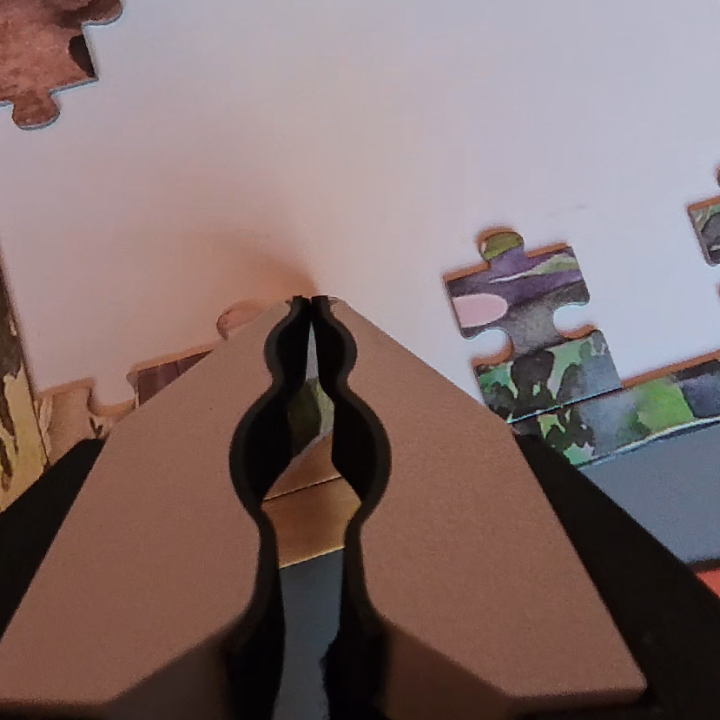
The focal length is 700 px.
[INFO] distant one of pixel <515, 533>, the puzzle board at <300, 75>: puzzle board at <300, 75>
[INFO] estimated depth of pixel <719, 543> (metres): 0.158
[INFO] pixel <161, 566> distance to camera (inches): 3.0
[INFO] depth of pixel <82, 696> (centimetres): 6.3
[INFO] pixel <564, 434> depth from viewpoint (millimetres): 158
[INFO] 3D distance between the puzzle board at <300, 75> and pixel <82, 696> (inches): 5.6
